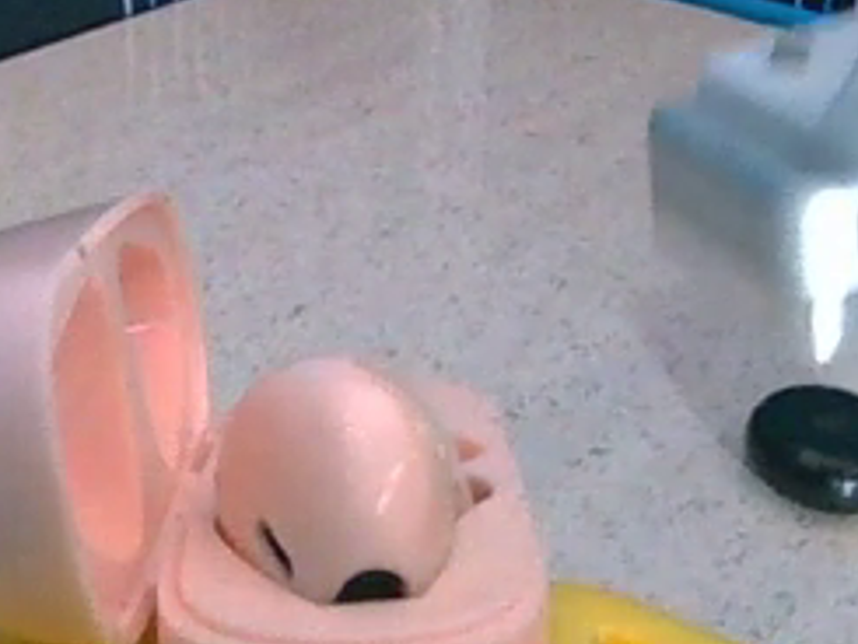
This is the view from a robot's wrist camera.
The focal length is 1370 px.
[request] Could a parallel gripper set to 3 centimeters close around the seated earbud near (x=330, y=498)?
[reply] yes
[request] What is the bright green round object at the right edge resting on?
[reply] It's black, not bright green; it's on the speckled surface.
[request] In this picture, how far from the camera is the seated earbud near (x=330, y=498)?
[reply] 6.6 centimeters
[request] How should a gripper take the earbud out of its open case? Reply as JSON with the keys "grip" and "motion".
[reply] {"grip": "lightly pinch the rounded sides of the earbud", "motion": "pull it gently out of its slot while keeping the case steady"}
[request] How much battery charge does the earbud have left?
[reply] The photo doesn't show how much charge the earbud has left.
